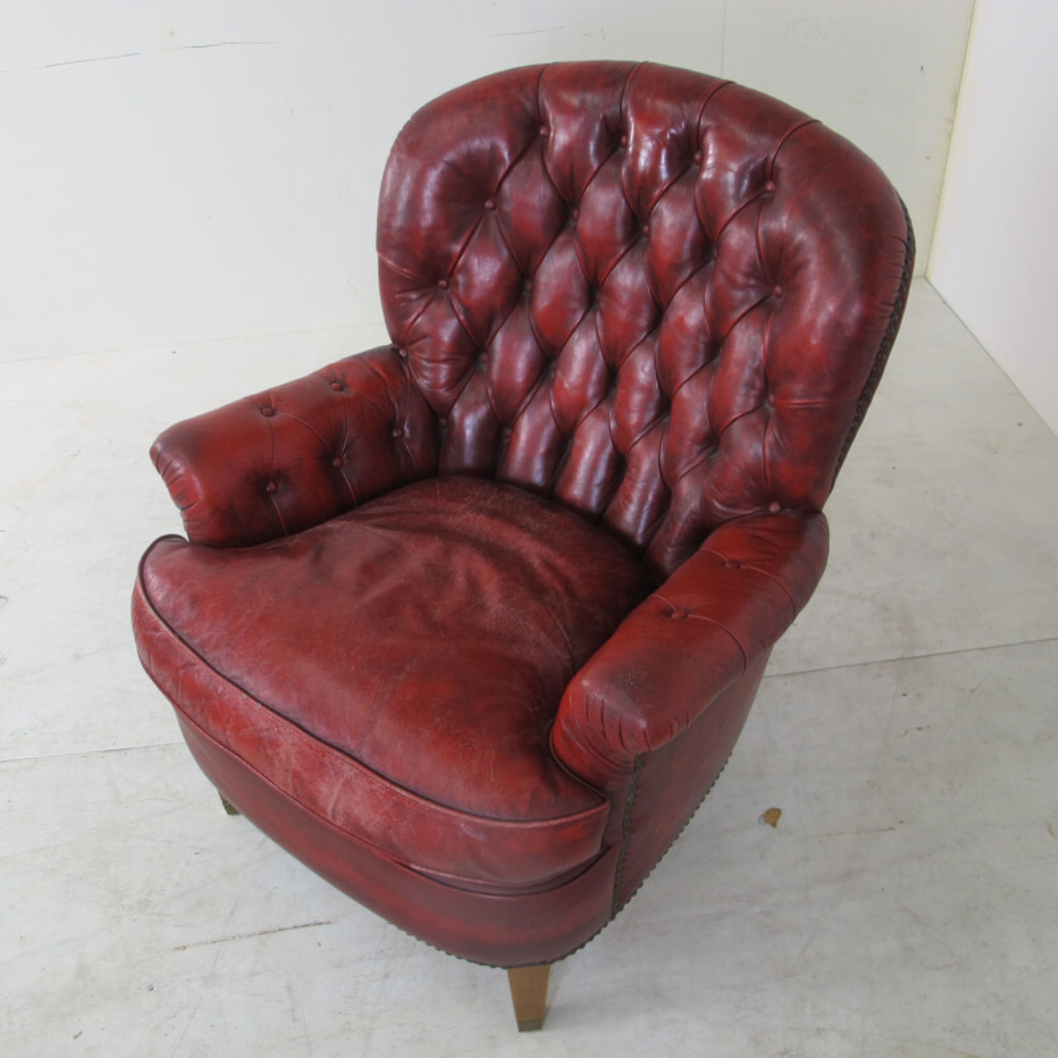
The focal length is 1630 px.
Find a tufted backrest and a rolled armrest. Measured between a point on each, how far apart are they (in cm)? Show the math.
Tufted backrest: pixel (640, 292), depth ~ 195.3 cm
Rolled armrest: pixel (299, 452), depth ~ 201.0 cm
Offset in the image plane ~ 45.7 cm
Depth offset = 201.0 - 195.3 = 5.7 cm
Total distance = sqrt(offset in the image plane**2 + depth offset**2) = sqrt(45.7**2 + 5.7**2) = 46.1 cm
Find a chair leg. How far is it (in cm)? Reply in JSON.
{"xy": [529, 995], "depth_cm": 183.1}
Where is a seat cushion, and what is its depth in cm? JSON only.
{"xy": [402, 668], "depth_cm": 175.1}
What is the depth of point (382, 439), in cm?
210.6
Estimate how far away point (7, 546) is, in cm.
261.3
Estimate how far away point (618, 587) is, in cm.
190.4
